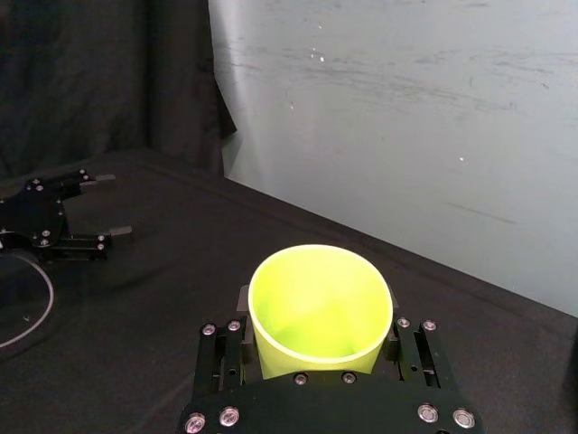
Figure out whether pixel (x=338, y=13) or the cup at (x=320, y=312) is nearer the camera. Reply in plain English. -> Between the cup at (x=320, y=312) and pixel (x=338, y=13), the one closer to the camera is the cup at (x=320, y=312).
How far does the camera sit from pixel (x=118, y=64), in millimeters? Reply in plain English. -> Pixel (x=118, y=64) sits 713 mm from the camera.
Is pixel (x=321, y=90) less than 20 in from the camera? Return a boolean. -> false
